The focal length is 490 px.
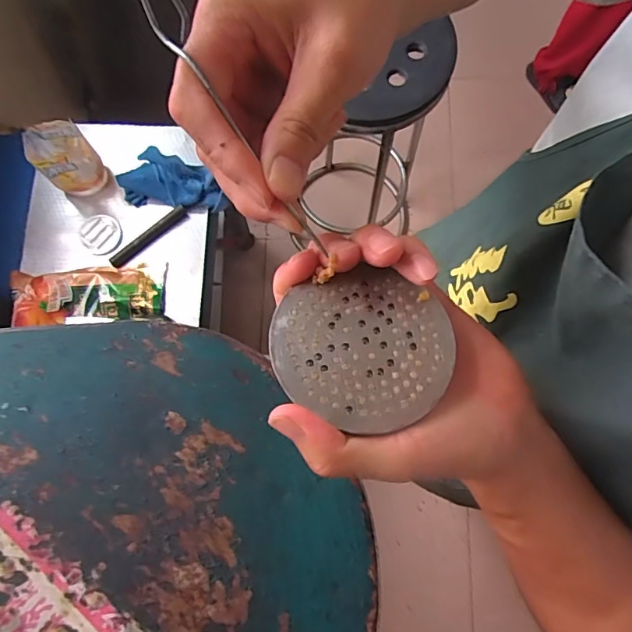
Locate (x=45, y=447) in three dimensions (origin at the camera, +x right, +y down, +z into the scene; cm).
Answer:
(-15.5, 7.6, 28.5)

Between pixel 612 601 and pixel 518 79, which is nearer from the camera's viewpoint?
pixel 612 601

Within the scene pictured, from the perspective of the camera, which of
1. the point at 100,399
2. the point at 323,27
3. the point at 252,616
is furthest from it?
the point at 100,399

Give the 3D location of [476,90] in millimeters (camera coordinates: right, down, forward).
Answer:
(525, -735, 1623)

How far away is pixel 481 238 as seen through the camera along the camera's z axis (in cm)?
38.0

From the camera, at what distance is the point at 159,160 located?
991mm

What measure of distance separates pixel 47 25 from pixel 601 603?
1705 millimetres

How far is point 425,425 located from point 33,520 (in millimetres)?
222

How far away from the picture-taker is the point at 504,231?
0.349m

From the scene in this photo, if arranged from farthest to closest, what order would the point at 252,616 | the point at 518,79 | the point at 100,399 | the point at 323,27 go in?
the point at 518,79 → the point at 100,399 → the point at 252,616 → the point at 323,27

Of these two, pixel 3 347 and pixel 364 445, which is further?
pixel 3 347

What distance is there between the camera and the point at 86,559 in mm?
267

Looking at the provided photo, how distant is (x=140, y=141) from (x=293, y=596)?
107.6cm

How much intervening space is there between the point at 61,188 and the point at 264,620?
3.250 feet

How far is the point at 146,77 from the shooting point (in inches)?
65.26

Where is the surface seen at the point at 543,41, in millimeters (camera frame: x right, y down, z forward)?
(710, -854, 1547)

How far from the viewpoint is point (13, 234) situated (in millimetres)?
1109

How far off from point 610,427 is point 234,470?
0.653 feet

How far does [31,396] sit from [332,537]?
19.4 centimetres

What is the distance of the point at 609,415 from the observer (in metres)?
0.242

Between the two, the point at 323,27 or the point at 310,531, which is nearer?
the point at 323,27

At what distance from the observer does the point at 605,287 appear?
8.86 inches

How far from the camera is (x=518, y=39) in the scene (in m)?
1.517
